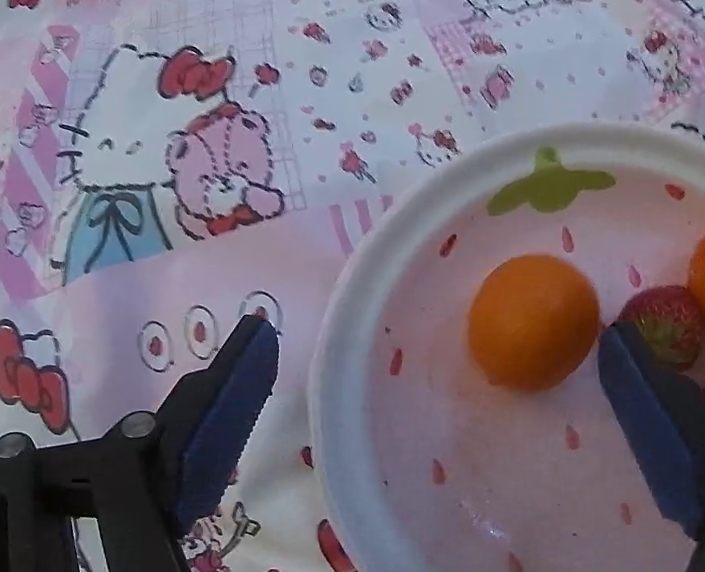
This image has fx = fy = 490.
In terms of distance to the camera, between the spot at (594, 501) and the spot at (331, 15) the larger belongs to the spot at (331, 15).
In terms of distance to the camera, between the white plate at (352, 321) and the spot at (216, 77) the larger belongs to the spot at (216, 77).
In terms of distance to the camera, between the spot at (314, 514) and the spot at (499, 115) the larger belongs to the spot at (499, 115).
In terms of distance to the camera, between the spot at (184, 176) and the spot at (280, 519) the larger belongs to the spot at (184, 176).
